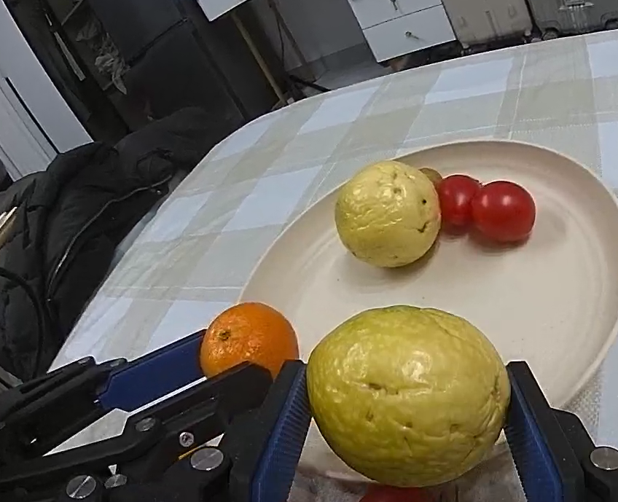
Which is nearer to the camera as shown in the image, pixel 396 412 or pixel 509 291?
pixel 396 412

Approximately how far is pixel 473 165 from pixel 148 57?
289.6 centimetres

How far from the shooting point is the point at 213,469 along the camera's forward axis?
0.076m

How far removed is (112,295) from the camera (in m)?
0.445

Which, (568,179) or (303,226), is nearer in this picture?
(568,179)

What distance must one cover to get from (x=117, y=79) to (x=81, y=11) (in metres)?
0.611

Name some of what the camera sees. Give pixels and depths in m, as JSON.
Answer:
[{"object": "yellow-green guava", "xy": [407, 406], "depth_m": 0.094}, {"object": "dark jacket", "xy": [92, 213], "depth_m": 0.806}]

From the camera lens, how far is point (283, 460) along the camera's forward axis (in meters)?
0.089

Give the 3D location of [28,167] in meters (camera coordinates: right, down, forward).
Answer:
(-2.492, -0.720, 3.295)

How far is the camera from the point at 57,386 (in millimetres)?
159

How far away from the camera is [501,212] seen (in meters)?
0.207

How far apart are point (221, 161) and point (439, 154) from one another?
0.342 metres

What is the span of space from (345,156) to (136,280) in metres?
0.242

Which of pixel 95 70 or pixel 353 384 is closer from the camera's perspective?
pixel 353 384

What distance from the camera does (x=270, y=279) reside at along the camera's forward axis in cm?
27.0

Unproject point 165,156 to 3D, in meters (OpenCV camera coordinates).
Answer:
(-0.324, -0.206, 0.941)

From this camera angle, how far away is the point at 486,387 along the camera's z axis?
0.312 ft

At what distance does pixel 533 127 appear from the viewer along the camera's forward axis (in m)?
0.290
